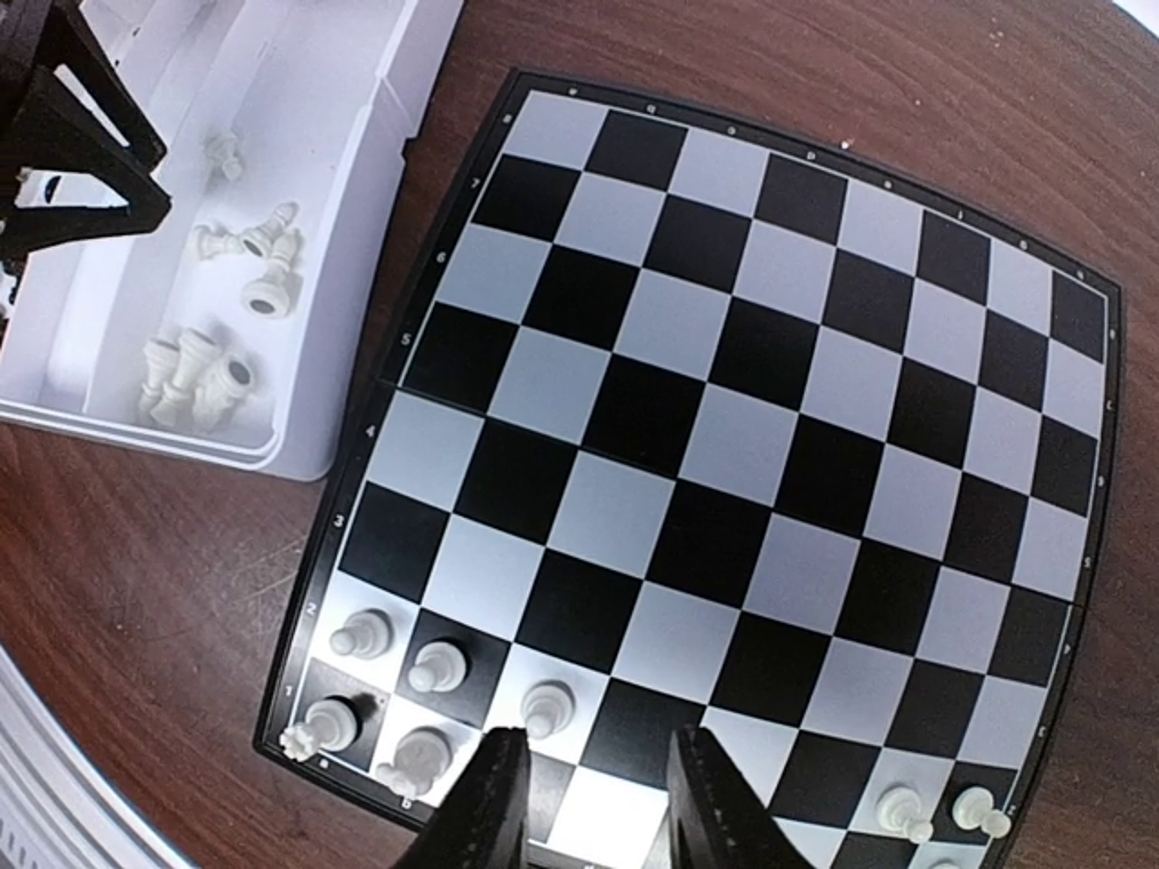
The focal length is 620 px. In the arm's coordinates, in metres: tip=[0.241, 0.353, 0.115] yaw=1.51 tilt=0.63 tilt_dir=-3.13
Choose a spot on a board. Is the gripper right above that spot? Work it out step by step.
Board: at (730, 444)
Going straight down, the gripper lands at: (615, 670)
Error right in the image: about 0.037 m
Error up in the image: about 0.068 m
Image right, in the arm's axes = (cos(yaw), sin(yaw)) = (cos(1.51), sin(1.51)) = (0.061, 0.998)
Image up, in the arm's axes = (-sin(yaw), cos(yaw)) = (-0.998, 0.061)
Move = error right * image right + error up * image up = 0.037 * (0.061, 0.998) + 0.068 * (-0.998, 0.061) = (-0.066, 0.041) m
New position = tip + move = (0.241, 0.353) + (-0.066, 0.041) = (0.175, 0.394) m
Distance to move = sqrt((-0.066)^2 + 0.041^2) = 0.078 m
Lined up (within 0.02 m)? 0.078 >= 0.02, so no
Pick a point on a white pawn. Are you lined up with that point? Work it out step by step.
White pawn: at (328, 728)
Going straight down, the gripper lands at: (615, 670)
Error right in the image: about -0.091 m
Error up in the image: about -0.022 m
Image right, in the arm's axes = (cos(yaw), sin(yaw)) = (cos(1.51), sin(1.51)) = (0.061, 0.998)
Image up, in the arm's axes = (-sin(yaw), cos(yaw)) = (-0.998, 0.061)
Move = error right * image right + error up * image up = -0.091 * (0.061, 0.998) + (-0.022) * (-0.998, 0.061) = (0.016, -0.092) m
New position = tip + move = (0.241, 0.353) + (0.016, -0.092) = (0.257, 0.261) m
Distance to move = sqrt(0.016^2 + (-0.092)^2) = 0.093 m
Lined up (within 0.02 m)? 0.093 >= 0.02, so no
